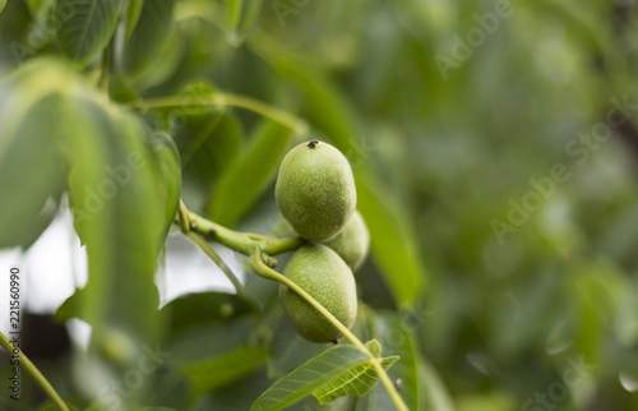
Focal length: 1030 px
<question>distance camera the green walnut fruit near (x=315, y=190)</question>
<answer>436 millimetres</answer>
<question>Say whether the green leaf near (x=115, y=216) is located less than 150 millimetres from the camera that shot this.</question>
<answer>Nope</answer>
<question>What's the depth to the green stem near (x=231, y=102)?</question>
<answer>548 millimetres</answer>
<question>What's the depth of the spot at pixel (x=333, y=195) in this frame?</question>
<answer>438 millimetres</answer>
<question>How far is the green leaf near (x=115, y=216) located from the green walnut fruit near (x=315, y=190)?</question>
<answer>94 millimetres</answer>
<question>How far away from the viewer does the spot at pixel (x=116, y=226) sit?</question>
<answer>377 millimetres</answer>
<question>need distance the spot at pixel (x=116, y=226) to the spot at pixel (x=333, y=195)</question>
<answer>102 millimetres</answer>
